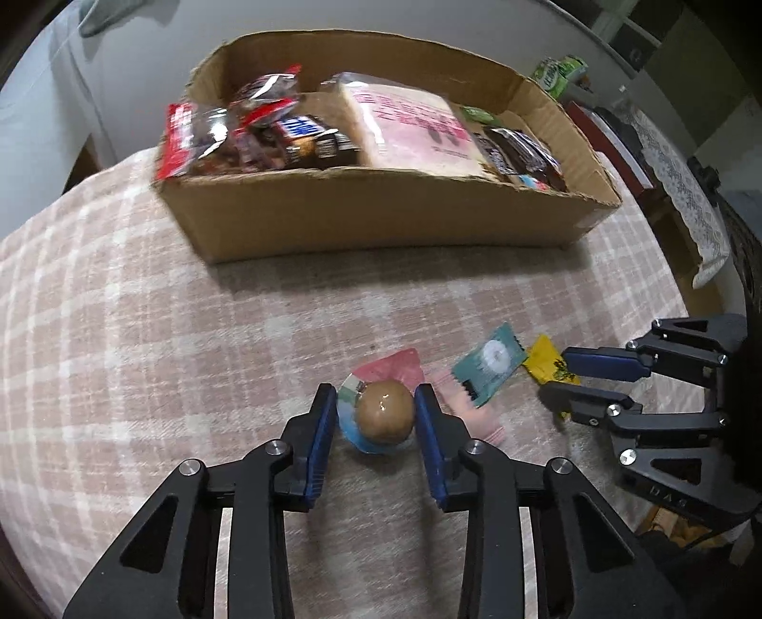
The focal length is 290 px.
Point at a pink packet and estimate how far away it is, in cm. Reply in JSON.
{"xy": [482, 424], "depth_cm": 13.1}
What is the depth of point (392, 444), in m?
0.111
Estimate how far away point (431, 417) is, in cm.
9.6
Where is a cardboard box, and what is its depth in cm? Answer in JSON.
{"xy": [265, 214], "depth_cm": 10.1}
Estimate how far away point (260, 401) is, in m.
0.120
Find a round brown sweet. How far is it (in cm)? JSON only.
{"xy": [385, 411], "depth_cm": 10.9}
